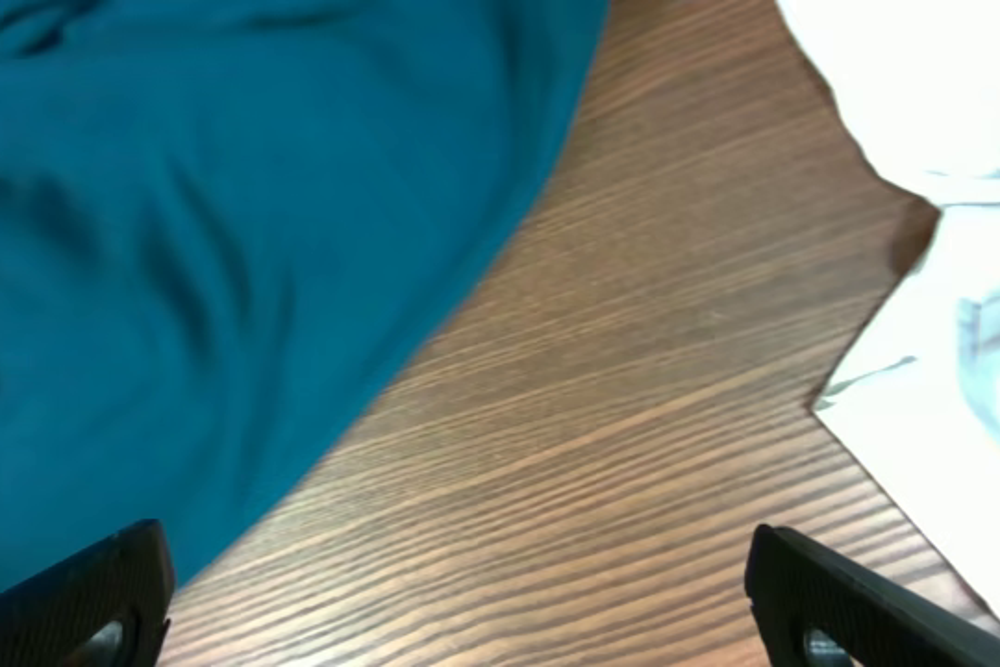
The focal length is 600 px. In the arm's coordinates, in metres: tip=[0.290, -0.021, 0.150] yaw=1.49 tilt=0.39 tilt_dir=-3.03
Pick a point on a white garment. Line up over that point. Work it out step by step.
White garment: at (945, 401)
Where the gripper would land: (503, 396)
Offset right in the image ≈ 0.175 m
Offset up in the image ≈ 0.003 m
Image right, in the arm's axes = (cos(yaw), sin(yaw)) = (cos(1.49), sin(1.49)) = (0.081, 0.997)
Image up, in the arm's axes = (-sin(yaw), cos(yaw)) = (-0.997, 0.081)
Move = offset right × image right + offset up × image up = 0.175 × (0.081, 0.997) + 0.003 × (-0.997, 0.081) = (0.011, 0.175) m
New position = tip + move = (0.290, -0.021) + (0.011, 0.175) = (0.301, 0.154) m
Distance to move = √(0.011² + 0.175²) = 0.175 m
Already lined up (within 0.02 m)? 0.175 ≥ 0.02, so no
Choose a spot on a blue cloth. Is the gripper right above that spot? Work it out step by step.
Blue cloth: at (212, 186)
Where the gripper would land: (503, 396)
Offset right in the image ≈ -0.129 m
Offset up in the image ≈ 0.090 m
Image right, in the arm's axes = (cos(yaw), sin(yaw)) = (cos(1.49), sin(1.49)) = (0.081, 0.997)
Image up, in the arm's axes = (-sin(yaw), cos(yaw)) = (-0.997, 0.081)
Move = offset right × image right + offset up × image up = -0.129 × (0.081, 0.997) + 0.090 × (-0.997, 0.081) = (-0.100, -0.121) m
New position = tip + move = (0.290, -0.021) + (-0.100, -0.121) = (0.190, -0.142) m
Distance to move = √((-0.100)² + (-0.121)²) = 0.157 m
Lined up (within 0.02 m)? 0.157 ≥ 0.02, so no
